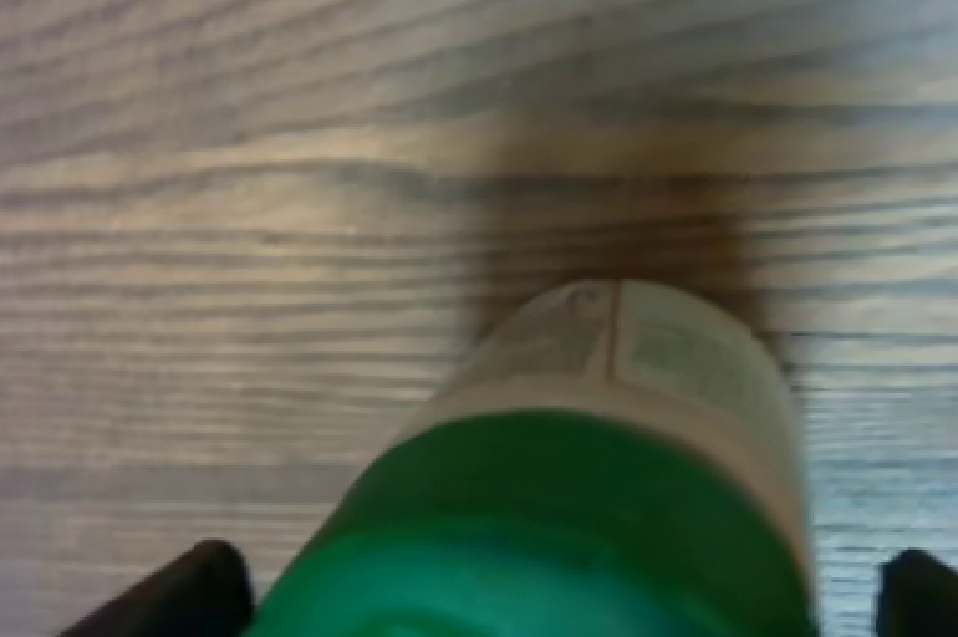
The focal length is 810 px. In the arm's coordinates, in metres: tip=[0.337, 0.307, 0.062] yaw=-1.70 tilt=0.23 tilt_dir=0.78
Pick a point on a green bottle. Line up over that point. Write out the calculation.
Green bottle: pixel (568, 571)
Spot straight below the gripper: (649, 373)
Error right in the image ≈ 0.003 m
Error up in the image ≈ 0.018 m, ignoring height (the point only appears below the landing spot because of the viewpoint)
Image right, in the arm's axes = (cos(yaw), sin(yaw)) = (cos(-1.70), sin(-1.70)) = (-0.129, -0.992)
Image up, in the arm's axes = (-sin(yaw), cos(yaw)) = (0.992, -0.129)
Move = error right × image right + error up × image up = 0.003 × (-0.129, -0.992) + 0.018 × (0.992, -0.129) = (0.017, -0.005) m
Goal = tip + move = (0.337, 0.307) + (0.017, -0.005) = (0.354, 0.302) m
Distance to move = √(0.017² + (-0.005)²) = 0.018 m
Already lined up (within 0.02 m)? 0.018 < 0.02, so yes
